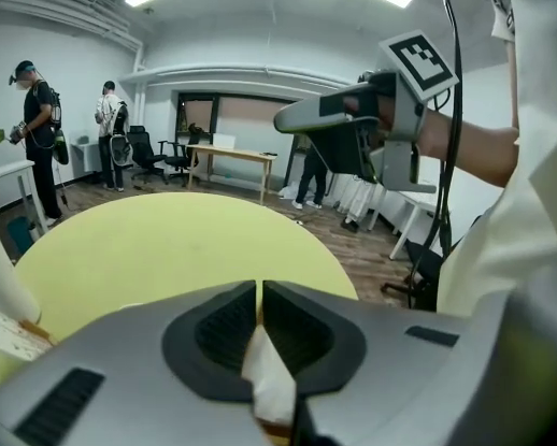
the spot at (180,207) depth: 0.48 metres
the spot at (361,155) vs the spot at (170,176) closest: The spot at (361,155)
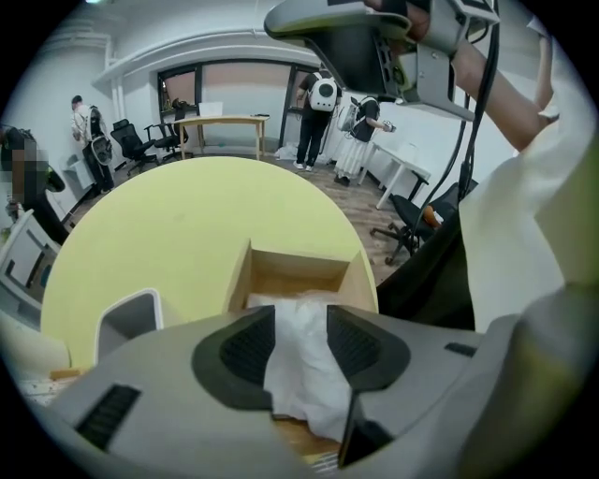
the open cardboard box at (299,270) depth: 0.16 metres
the spot at (407,176) vs the spot at (331,127) closest: The spot at (407,176)
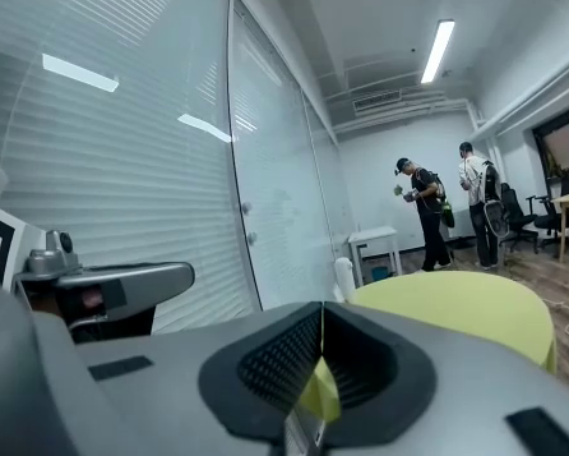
the table at (462,312) depth: 0.42 metres
the spot at (364,109) vs the spot at (211,105) closest: The spot at (211,105)
